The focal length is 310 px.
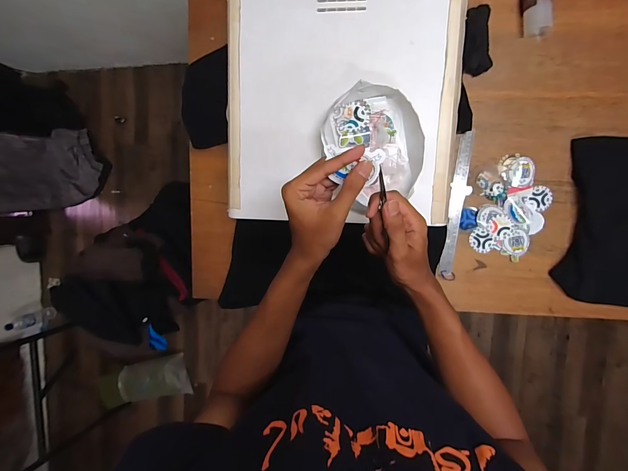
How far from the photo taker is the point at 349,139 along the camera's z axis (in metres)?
0.52

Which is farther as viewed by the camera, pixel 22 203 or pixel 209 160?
pixel 22 203

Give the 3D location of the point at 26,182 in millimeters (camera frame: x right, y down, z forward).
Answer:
(-1364, -251, 1455)

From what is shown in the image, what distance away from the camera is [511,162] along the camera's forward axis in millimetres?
662

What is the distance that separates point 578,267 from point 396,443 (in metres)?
0.62

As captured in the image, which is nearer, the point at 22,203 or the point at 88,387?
the point at 22,203

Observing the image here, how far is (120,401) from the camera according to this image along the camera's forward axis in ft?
5.24

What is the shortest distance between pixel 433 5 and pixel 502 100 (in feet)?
0.91

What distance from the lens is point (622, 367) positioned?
139.8 cm

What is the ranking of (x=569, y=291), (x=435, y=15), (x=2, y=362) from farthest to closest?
(x=2, y=362)
(x=569, y=291)
(x=435, y=15)

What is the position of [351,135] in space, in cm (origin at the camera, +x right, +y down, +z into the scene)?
(6.3, -16.9, 51.7)

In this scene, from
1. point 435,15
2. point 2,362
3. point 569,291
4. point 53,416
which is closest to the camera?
point 435,15

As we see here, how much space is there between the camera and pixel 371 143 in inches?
20.51

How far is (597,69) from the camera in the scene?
2.090 feet

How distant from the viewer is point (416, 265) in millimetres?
361

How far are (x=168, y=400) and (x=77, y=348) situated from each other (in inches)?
21.22

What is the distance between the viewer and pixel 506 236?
2.215ft

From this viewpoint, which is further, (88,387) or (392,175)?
(88,387)

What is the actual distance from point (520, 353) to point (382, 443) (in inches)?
61.20

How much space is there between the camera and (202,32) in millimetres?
718

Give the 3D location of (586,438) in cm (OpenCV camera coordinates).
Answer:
(130.2, 97.3, 146.4)

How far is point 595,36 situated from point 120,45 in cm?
185.8

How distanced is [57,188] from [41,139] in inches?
11.25
